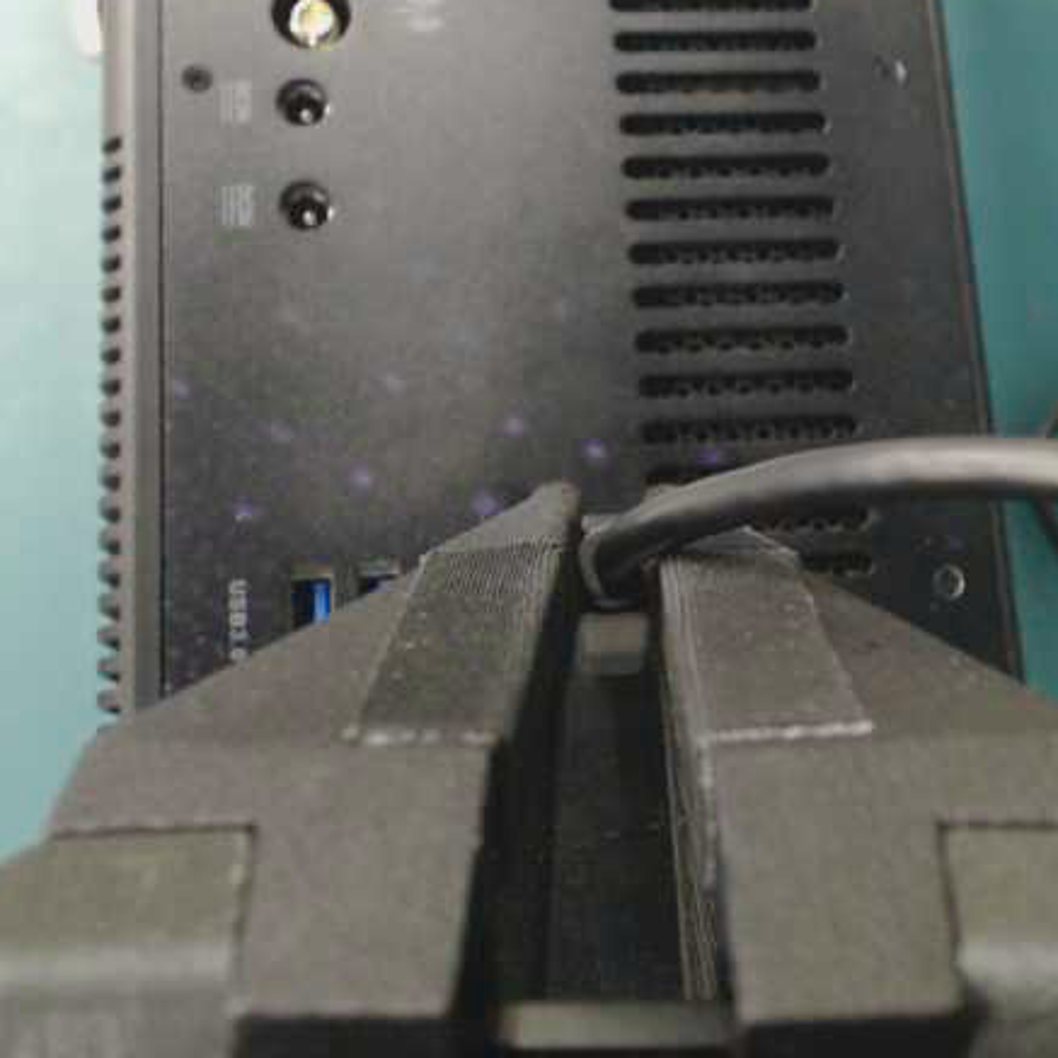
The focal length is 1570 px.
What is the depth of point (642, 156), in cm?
22.1
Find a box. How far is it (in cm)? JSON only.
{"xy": [541, 260], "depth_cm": 21.6}
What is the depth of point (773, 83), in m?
0.228
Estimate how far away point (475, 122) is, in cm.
21.9
